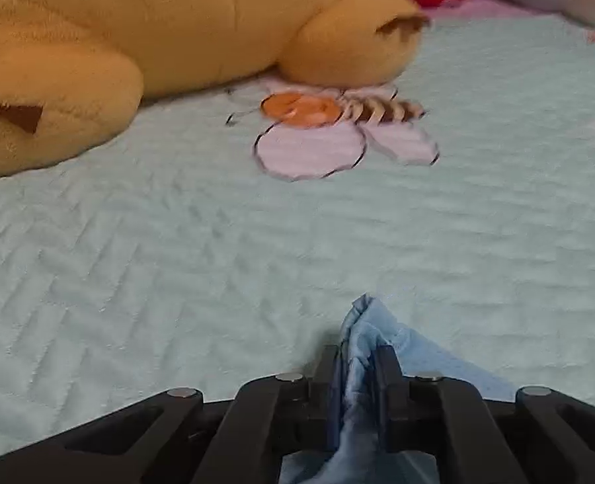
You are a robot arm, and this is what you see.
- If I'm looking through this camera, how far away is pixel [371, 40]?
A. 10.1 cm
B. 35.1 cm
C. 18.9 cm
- B. 35.1 cm
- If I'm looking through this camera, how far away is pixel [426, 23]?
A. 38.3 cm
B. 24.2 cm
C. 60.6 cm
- A. 38.3 cm
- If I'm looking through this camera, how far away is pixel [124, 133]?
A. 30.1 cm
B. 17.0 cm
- A. 30.1 cm
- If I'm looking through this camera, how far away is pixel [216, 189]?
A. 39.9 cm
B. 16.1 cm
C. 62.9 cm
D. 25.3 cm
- D. 25.3 cm
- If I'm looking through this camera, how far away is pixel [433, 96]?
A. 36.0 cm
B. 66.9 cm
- A. 36.0 cm
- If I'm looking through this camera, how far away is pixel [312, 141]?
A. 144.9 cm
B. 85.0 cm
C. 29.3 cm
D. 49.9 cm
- C. 29.3 cm
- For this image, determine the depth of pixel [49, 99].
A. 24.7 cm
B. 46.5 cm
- A. 24.7 cm
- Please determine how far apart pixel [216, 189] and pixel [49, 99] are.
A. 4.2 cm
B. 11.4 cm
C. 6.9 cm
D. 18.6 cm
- B. 11.4 cm
